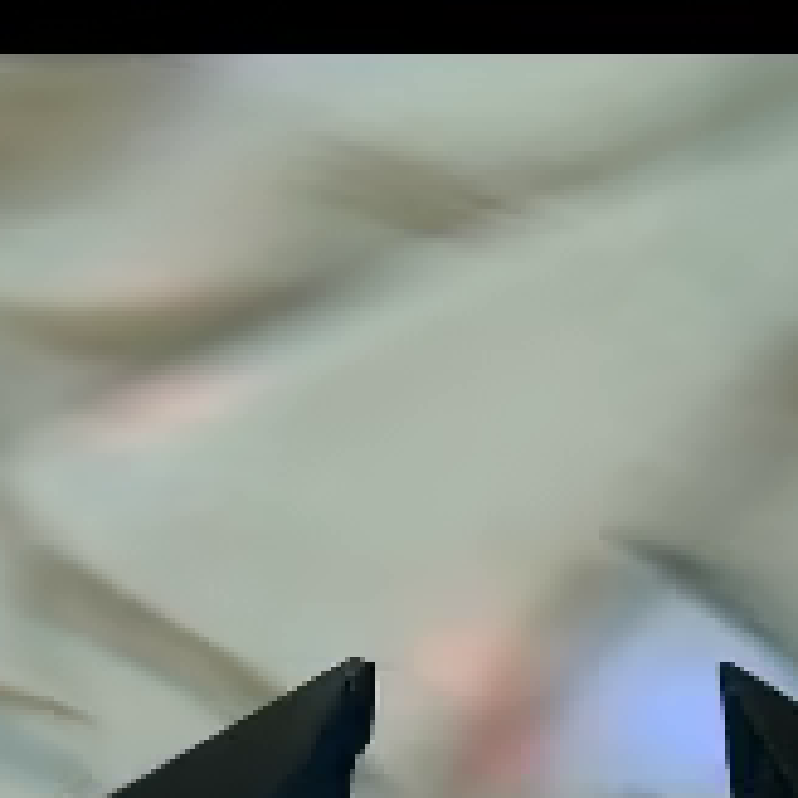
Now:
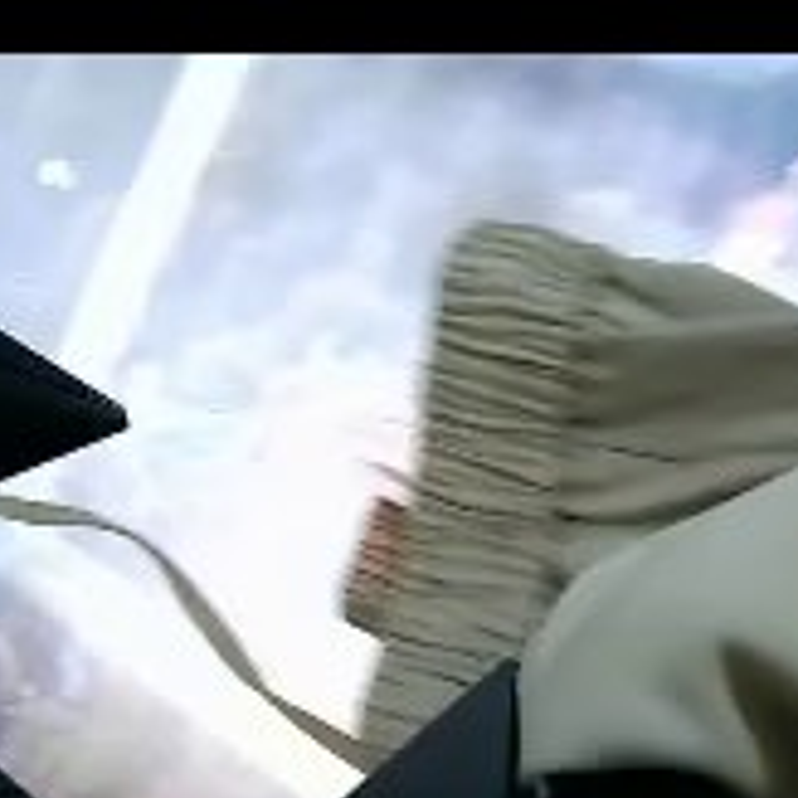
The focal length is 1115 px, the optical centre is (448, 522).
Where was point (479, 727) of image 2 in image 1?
on the gripper
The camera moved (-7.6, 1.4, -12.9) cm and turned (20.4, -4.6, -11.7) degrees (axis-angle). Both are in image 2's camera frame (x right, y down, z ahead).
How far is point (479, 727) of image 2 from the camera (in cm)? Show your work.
Match in image 1: it moves with the camera, so can't triangulate
Depth by eye ≈ 13.8 cm
